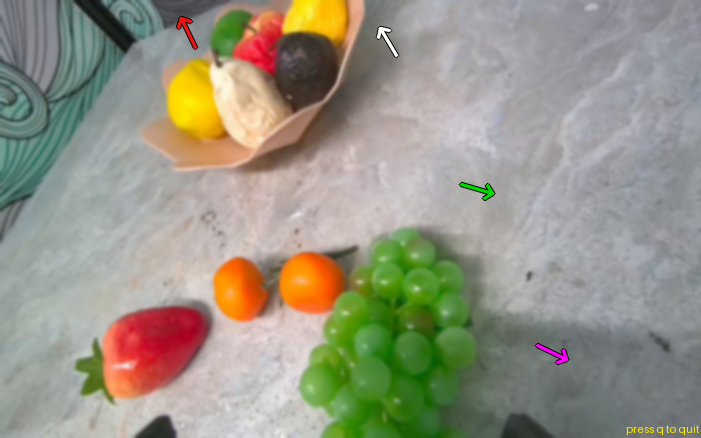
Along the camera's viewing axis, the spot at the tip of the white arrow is 0.375 m out.
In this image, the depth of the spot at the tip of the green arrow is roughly 0.228 m.
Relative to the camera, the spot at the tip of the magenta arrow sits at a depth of 0.167 m.
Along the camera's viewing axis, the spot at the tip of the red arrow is 0.694 m out.
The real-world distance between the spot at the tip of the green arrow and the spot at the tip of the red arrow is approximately 0.734 m.
